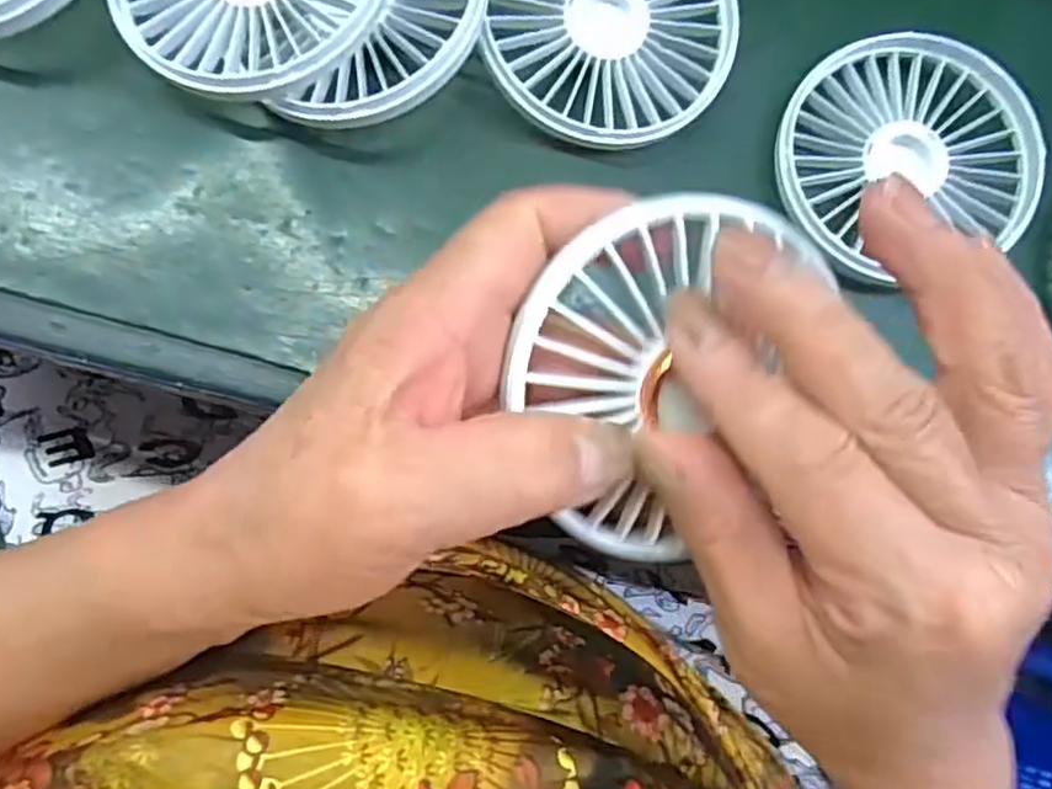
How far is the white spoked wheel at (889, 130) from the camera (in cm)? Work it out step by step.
Endpoints: (774, 159), (1045, 159)
Actual span ≈ 9.4 cm
Span in the image = 1045 − 774 = 271 px
Focal length ≈ 780 px
Depth = focal length × actual span ÷ span in the image = 780 × 9.4 ÷ 271 = 27.1 cm
